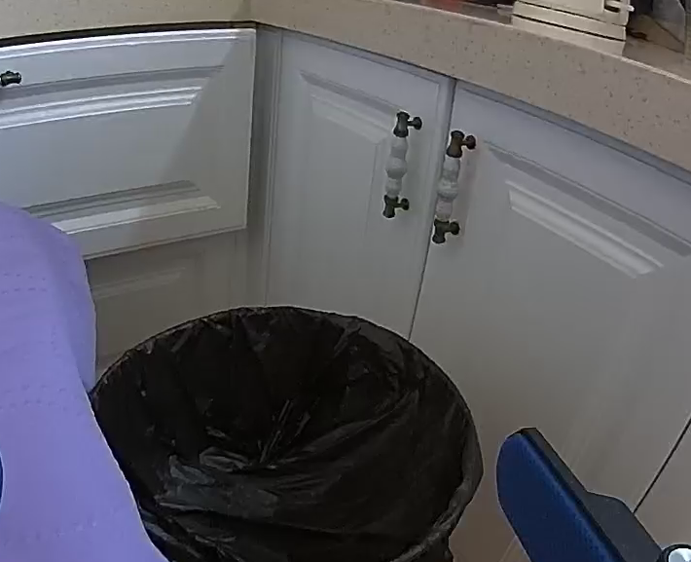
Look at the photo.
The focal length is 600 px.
spatial distance the spot at pixel (405, 168) to the spot at pixel (54, 197) (centimetres): 45.8
the spot at pixel (405, 168) observed depth (centimetres): 63.2
lens-to-spot at pixel (210, 78) distance (centimetres): 78.1
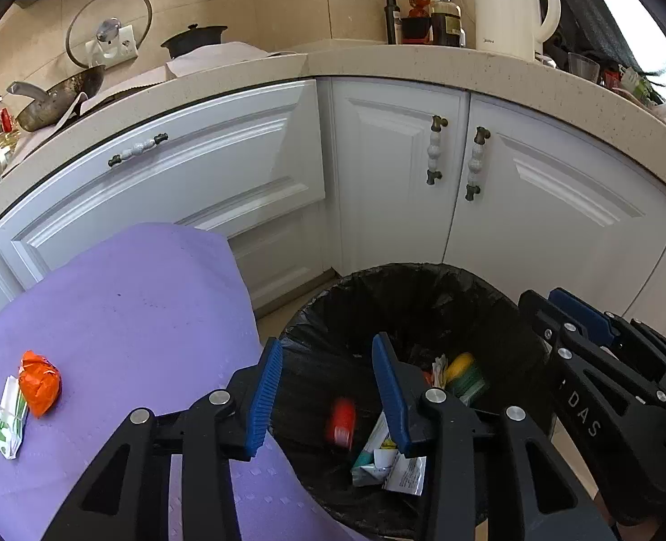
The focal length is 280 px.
spatial distance the spot at pixel (315, 219) to the spot at pixel (529, 284) (centimetres): 58.5
the spot at pixel (529, 284) observed depth (centimetres): 36.3
lens-to-spot at pixel (437, 410) distance (centimetres): 6.7
